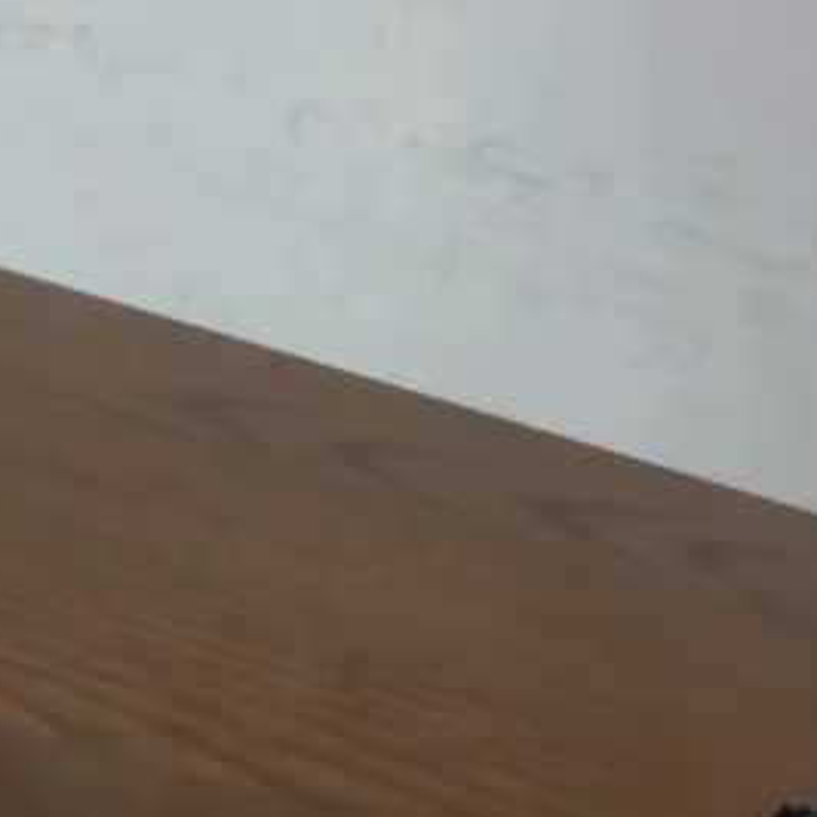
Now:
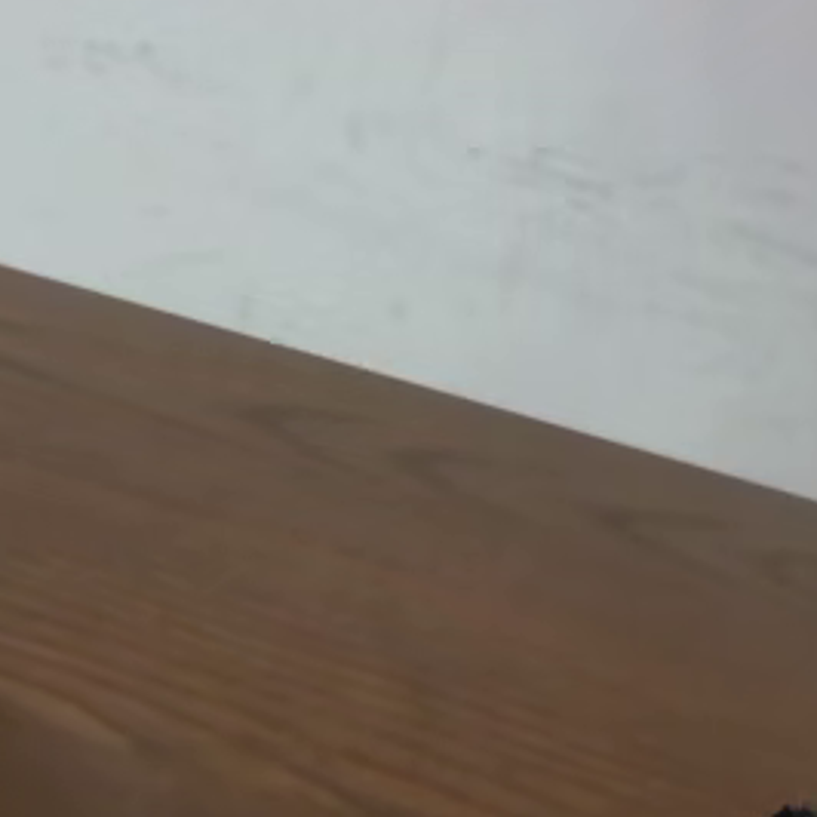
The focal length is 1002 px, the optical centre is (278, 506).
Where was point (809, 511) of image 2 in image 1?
[738, 503]
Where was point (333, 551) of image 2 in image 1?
[267, 540]
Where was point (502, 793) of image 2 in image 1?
[430, 780]
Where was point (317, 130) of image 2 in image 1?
[257, 118]
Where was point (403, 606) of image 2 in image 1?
[337, 595]
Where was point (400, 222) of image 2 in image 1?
[340, 212]
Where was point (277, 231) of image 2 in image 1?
[217, 219]
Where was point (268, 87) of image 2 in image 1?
[208, 73]
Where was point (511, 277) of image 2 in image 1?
[449, 269]
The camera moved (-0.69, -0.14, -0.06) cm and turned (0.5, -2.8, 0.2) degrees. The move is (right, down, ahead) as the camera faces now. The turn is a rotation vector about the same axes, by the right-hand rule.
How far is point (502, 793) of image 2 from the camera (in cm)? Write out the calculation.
Same point in image 1: (430, 780)
Lens distortion: small
Without the rotation = (430, 780) rotated by (-0.5, 2.8, -0.2) degrees = (482, 791)
Parallax in x = 482 − 502 = -20 px
Pixels from centre = 482 − 278 = 204 px
Depth = (focal length × move right − pixels from centre × move ahead) / parallax = (1002 × (-0.69) − 204 × (-0.06)) / (-20) = (-691.38 − (-12.24)) / (-20) = -679.14 / (-20) = 34.0 cm
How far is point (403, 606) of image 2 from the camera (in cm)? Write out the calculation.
Same point in image 1: (337, 595)
Lens distortion: small
Without the rotation = (337, 595) rotated by (-0.5, 2.8, -0.2) degrees = (387, 604)
Parallax in x = 387 − 403 = -16 px
Pixels from centre = 387 − 278 = 109 px
Depth = (focal length × move right − pixels from centre × move ahead) / parallax = (1002 × (-0.69) − 109 × (-0.06)) / (-16) = (-691.38 − (-6.54)) / (-16) = -684.84 / (-16) = 42.8 cm
